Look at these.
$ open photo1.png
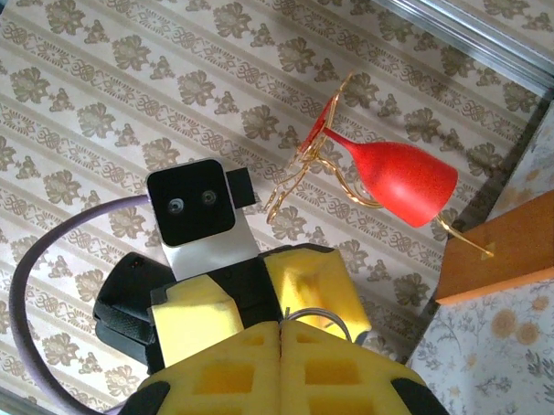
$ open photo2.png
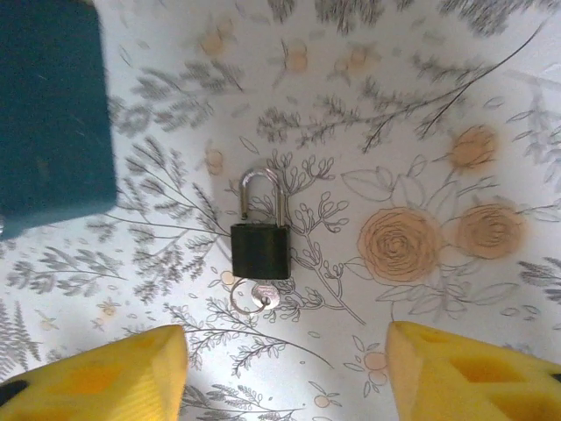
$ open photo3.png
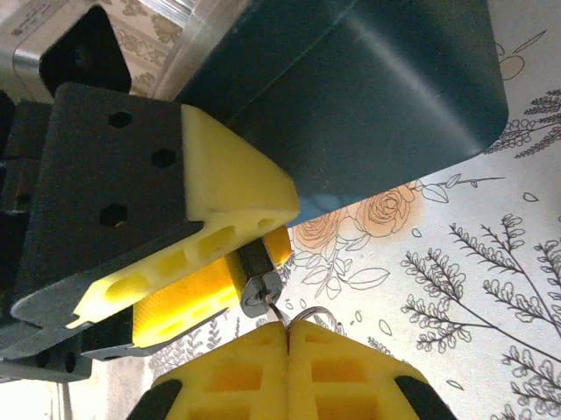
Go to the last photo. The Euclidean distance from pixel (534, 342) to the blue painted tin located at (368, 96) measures 8 cm.
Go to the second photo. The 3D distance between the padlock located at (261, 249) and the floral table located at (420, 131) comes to 10 cm.
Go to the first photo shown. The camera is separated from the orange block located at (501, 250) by 51 cm.
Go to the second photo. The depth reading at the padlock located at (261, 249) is 18 cm.
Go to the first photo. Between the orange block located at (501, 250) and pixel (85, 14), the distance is 81 cm.
